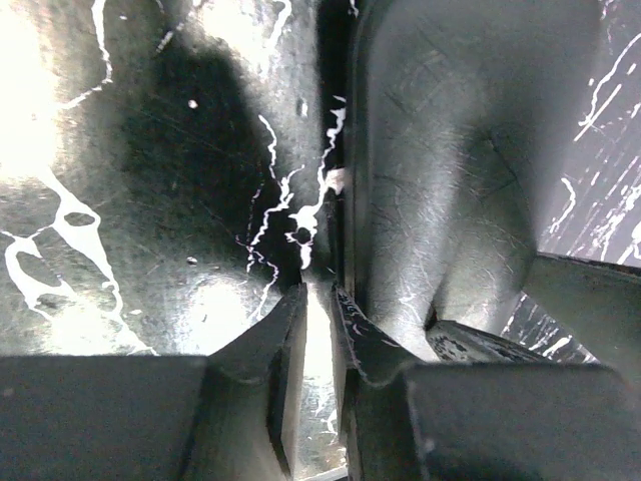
Operator: What depth would a depth sensor at the camera report for the point at (314, 206) in centimeters?
Robot: 13.1
Operator: How far is the point at (95, 132) from me, looking through this camera in centimeters?
Robot: 9.4
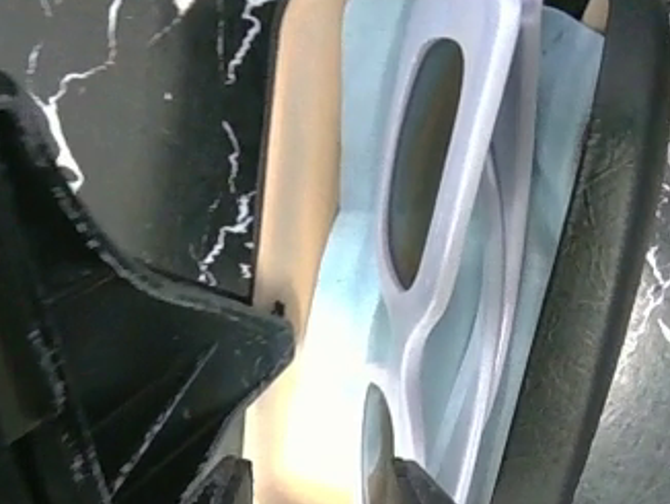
Operator: What depth would a depth sensor at the camera report for the point at (403, 149) in centimeters?
Robot: 17.9
Operator: How far is the point at (294, 336) from me, looking through this camera in centimeters?
Robot: 20.9
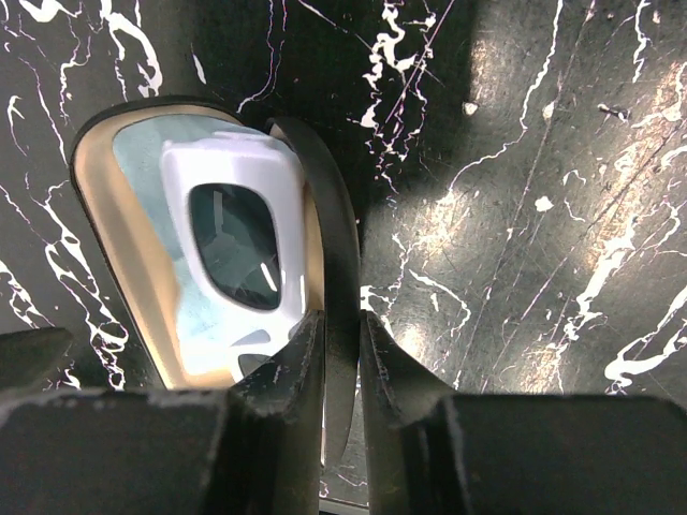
Operator: What depth would a depth sensor at the camera report for the point at (159, 86) in centimeters?
Robot: 16.5
Operator: How far is the point at (435, 282) from me, looking through this camera in centimeters?
Robot: 19.4
